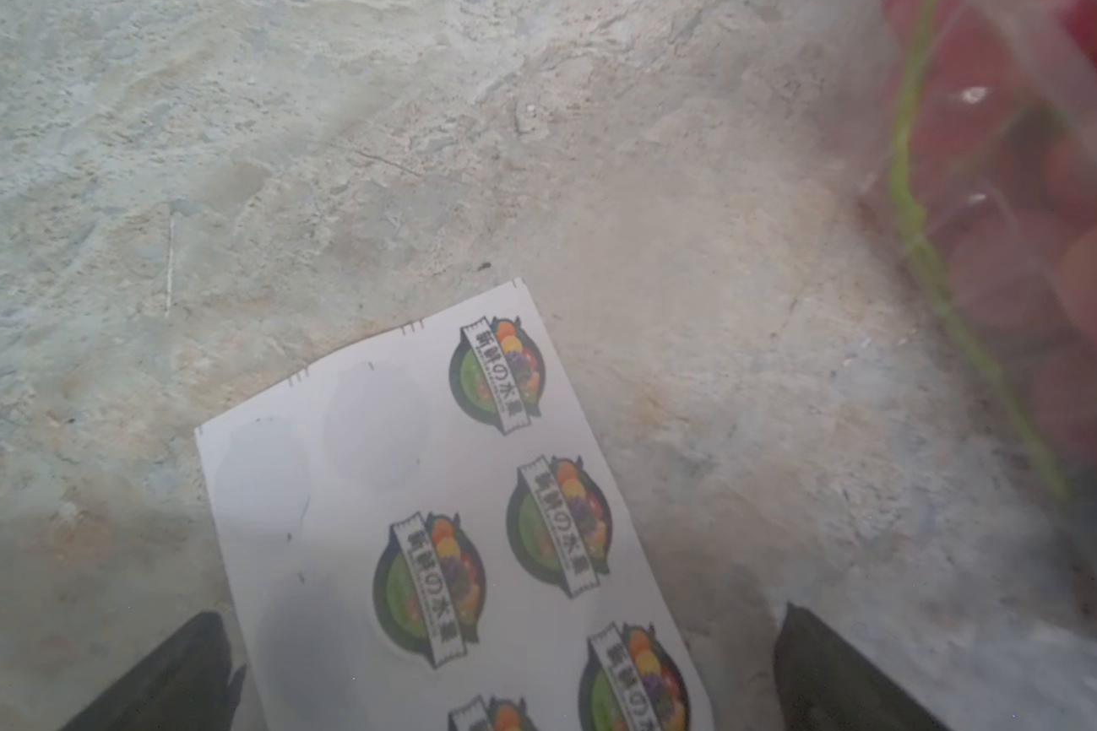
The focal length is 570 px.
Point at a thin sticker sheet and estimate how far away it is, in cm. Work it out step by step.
Position in the image: (418, 479)
Opposite edges: (255, 680), (635, 531)
Size in the image = sqrt((635 - 255)**2 + (680 - 531)**2) = 408 px
True size ~ 7.2 cm
Distance from the camera = focal length * true size / size in the image = 570 * 7.2 / 408 = 10.1 cm
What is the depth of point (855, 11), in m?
0.132
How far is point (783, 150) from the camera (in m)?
0.123
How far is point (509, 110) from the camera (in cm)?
13.1
